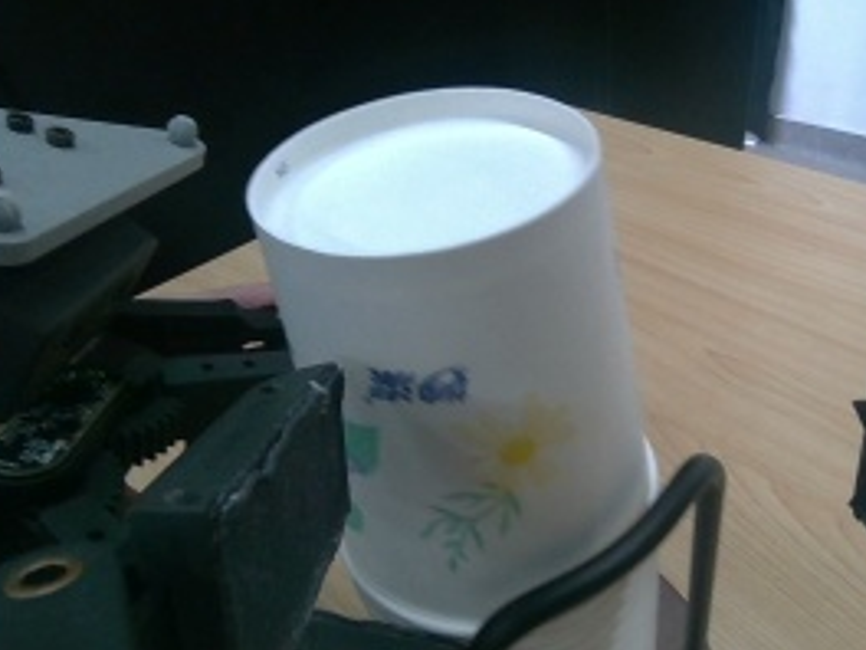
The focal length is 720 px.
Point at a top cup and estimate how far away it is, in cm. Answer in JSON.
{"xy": [428, 205], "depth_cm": 10.8}
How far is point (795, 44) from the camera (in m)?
1.726
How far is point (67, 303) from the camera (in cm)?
12.6
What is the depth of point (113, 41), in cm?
97.8
